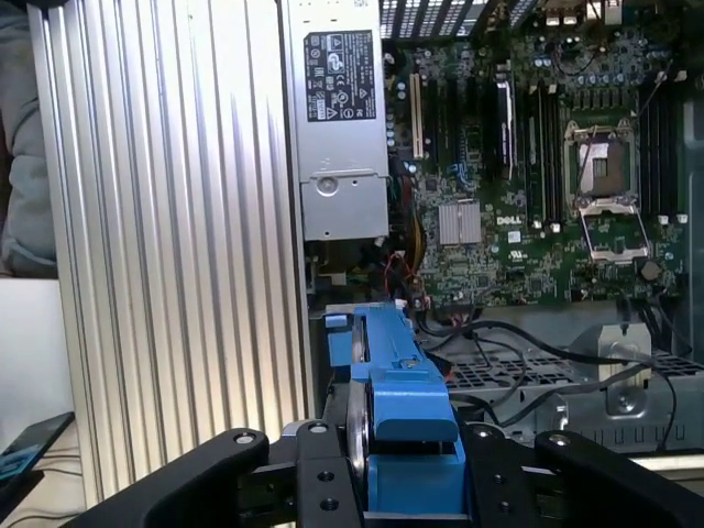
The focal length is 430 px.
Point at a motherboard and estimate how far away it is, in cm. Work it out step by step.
Location: (536, 140)
Opposite edges: (533, 32), (544, 304)
Size in the image = sqrt((544 - 533)^2 + (304 - 32)^2) = 272 px
Real size: about 28.9 cm
Distance = focal length * real size / size in the image = 430 * 28.9 / 272 = 45.7 cm
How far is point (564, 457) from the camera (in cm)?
9.2
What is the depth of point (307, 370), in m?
0.322
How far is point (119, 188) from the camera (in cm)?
48.7
